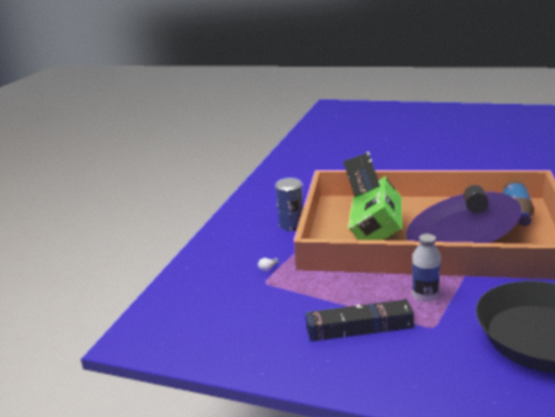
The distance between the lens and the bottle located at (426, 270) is 1.25 metres.
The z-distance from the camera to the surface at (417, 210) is 1.64 metres.
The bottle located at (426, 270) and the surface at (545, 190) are 0.56 metres apart.
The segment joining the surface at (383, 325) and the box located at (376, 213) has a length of 0.32 metres.
